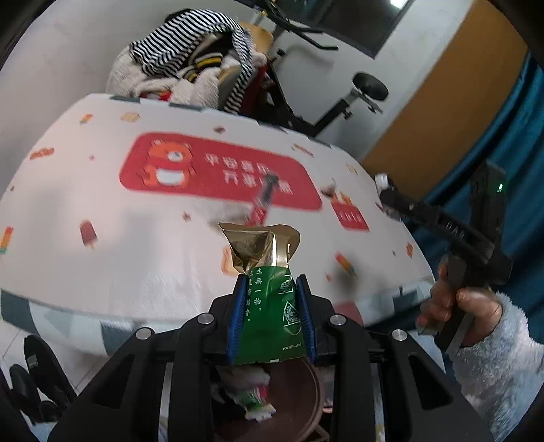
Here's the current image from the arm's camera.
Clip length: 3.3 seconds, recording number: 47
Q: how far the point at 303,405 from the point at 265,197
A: Straight line: 18.1 inches.
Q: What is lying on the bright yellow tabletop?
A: The tabletop is white, not yellow; small items and a red rectangle are on it.
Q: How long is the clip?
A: 3.3 seconds
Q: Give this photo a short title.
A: Gripping a packet at a white table
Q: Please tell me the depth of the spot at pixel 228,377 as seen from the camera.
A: It's about 12.6 inches away.
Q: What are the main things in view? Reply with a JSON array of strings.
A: ["white table", "red rectangle", "crinkly packet", "black gripper", "round container", "striped cloth", "hand", "blue curtain-like fabric"]
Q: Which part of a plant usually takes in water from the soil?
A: The roots
